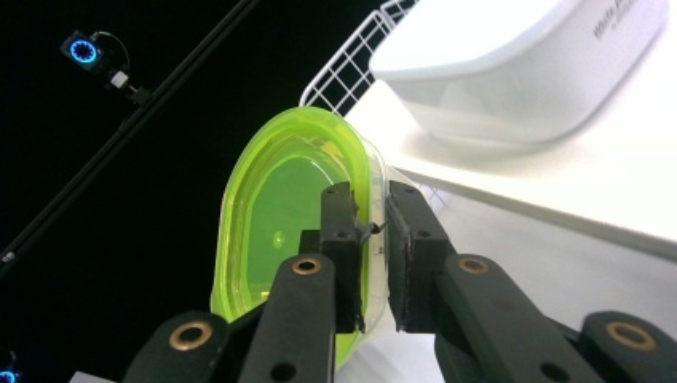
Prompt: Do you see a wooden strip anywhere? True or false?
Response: False

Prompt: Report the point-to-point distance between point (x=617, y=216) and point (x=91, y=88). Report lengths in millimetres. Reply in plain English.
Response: About 1177 mm apart.

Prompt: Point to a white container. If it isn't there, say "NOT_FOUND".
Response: (x=511, y=64)

